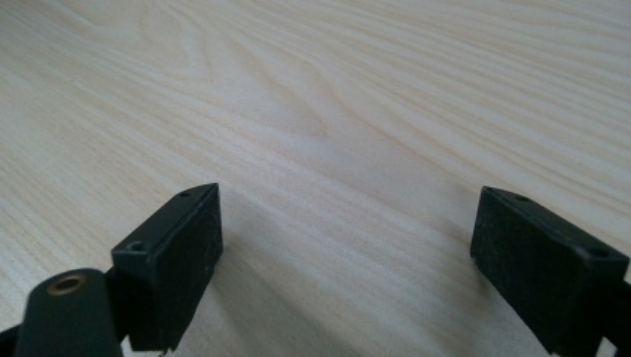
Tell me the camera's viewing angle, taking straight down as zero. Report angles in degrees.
28
